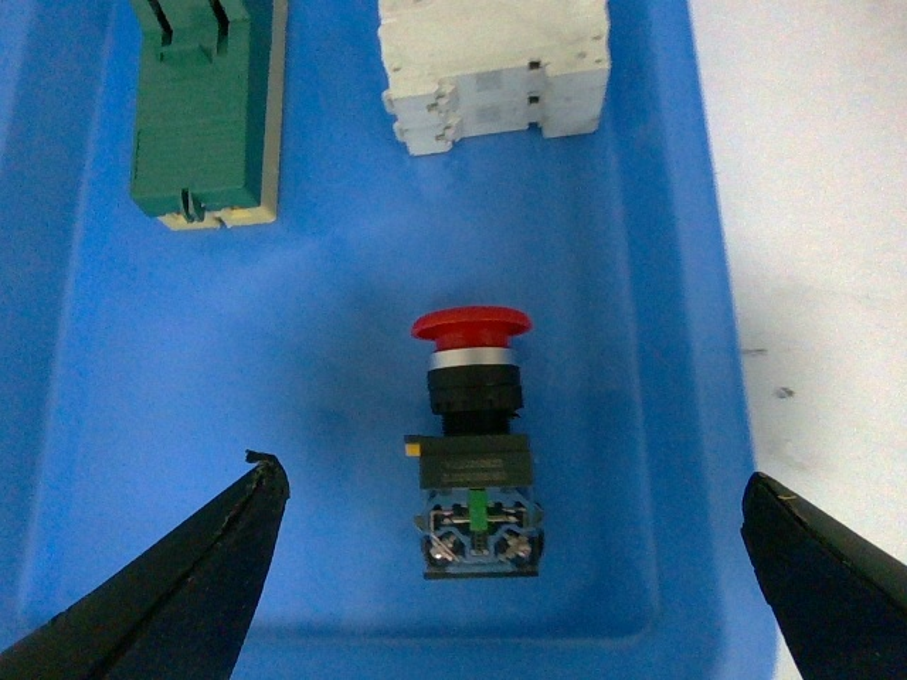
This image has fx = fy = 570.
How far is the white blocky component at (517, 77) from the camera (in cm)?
18.6
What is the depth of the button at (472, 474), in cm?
15.8
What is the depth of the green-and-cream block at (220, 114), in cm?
19.4
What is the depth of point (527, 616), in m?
0.174
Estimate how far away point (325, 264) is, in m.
0.209
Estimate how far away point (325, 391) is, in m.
0.198
